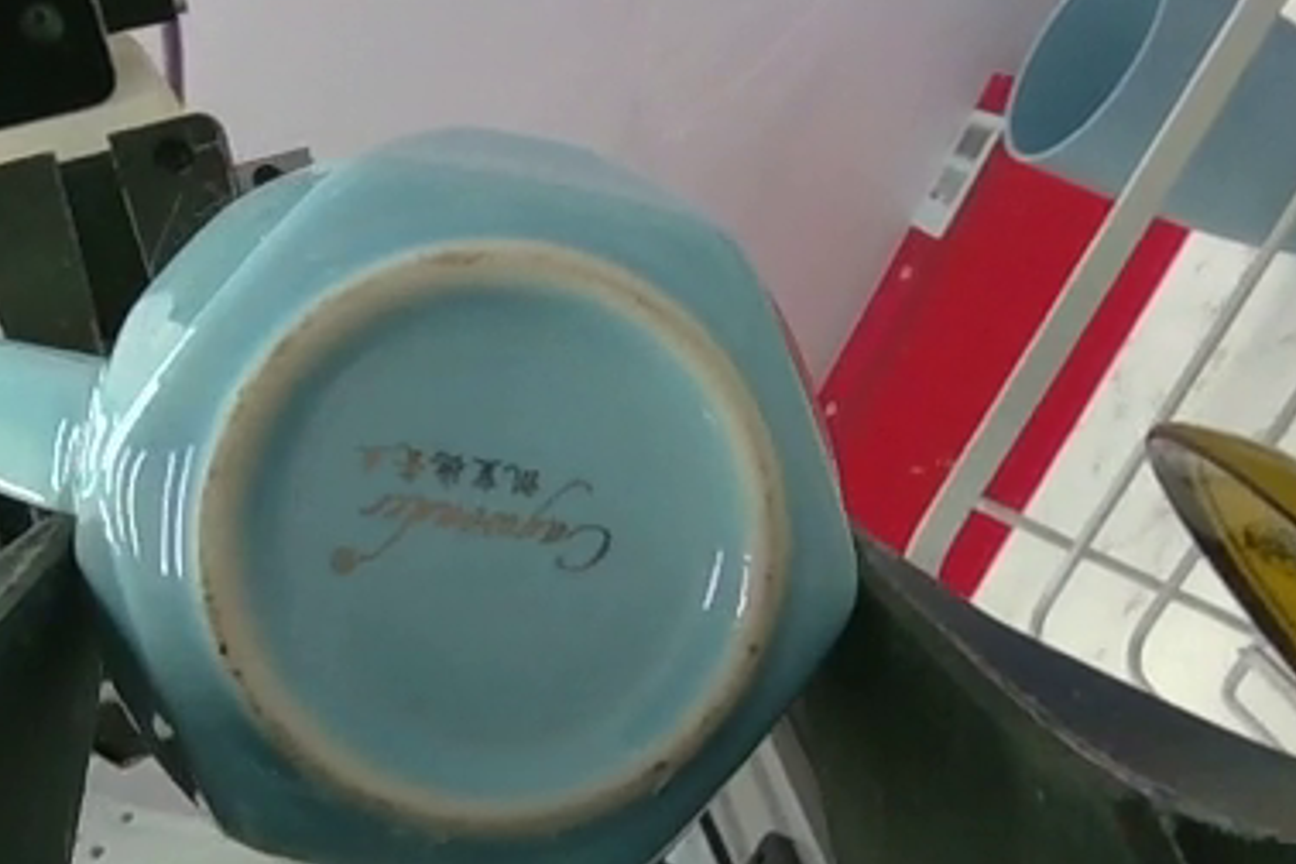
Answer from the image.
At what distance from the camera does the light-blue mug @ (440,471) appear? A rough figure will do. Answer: 11 centimetres
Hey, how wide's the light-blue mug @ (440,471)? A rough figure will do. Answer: 6 centimetres
